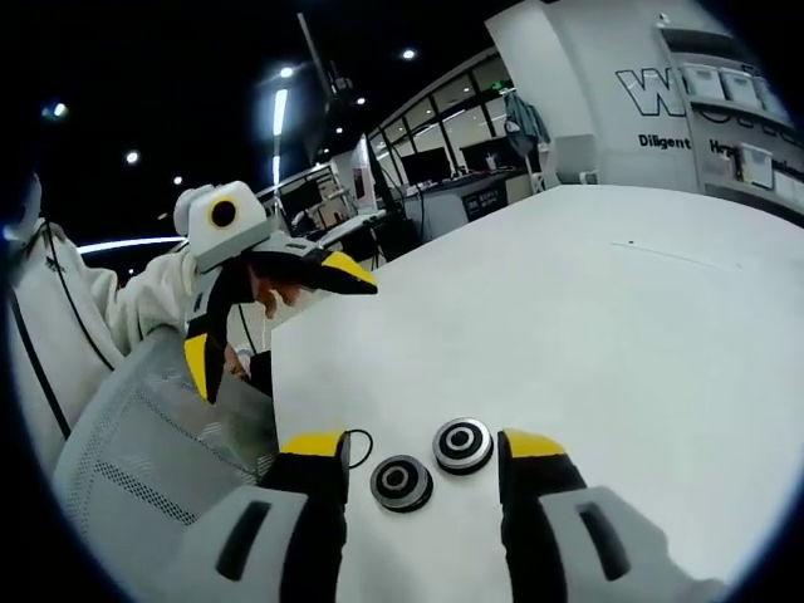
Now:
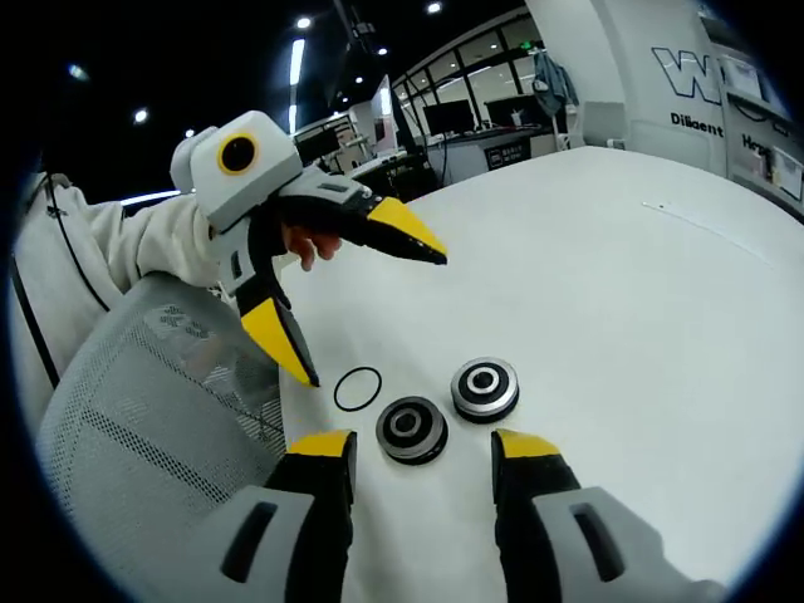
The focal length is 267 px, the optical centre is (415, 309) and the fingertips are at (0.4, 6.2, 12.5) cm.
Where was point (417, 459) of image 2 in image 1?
[407, 508]
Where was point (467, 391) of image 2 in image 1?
[447, 448]
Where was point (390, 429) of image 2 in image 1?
[382, 483]
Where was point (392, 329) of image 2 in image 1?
[379, 393]
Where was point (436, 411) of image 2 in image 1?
[421, 467]
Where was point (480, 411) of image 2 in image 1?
[459, 464]
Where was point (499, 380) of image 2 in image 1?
[474, 437]
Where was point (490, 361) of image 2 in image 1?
[466, 421]
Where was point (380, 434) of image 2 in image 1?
[373, 488]
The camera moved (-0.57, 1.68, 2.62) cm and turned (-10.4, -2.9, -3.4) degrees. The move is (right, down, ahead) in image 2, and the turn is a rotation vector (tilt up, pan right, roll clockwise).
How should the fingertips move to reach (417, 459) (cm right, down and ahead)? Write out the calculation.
Match in image 1: (407, 508)
Lens distortion: too large to triangulate
Depth ≈ 13.6 cm
Right of the camera ≈ 0.1 cm
Down from the camera ≈ 8.6 cm
Offset = (right, down, depth) − fingertips = (0.1, 8.6, 13.6) − (0.4, 6.2, 12.5) = (-0.3, 2.4, 1.1) cm
Between the fingers? no
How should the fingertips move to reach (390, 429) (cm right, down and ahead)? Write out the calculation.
Match in image 1: (382, 483)
Lens distortion: too large to triangulate
Depth ≈ 14.8 cm
Right of the camera ≈ -1.5 cm
Down from the camera ≈ 7.2 cm
Offset = (right, down, depth) − fingertips = (-1.5, 7.2, 14.8) − (0.4, 6.2, 12.5) = (-1.9, 1.0, 2.3) cm
Between the fingers? no
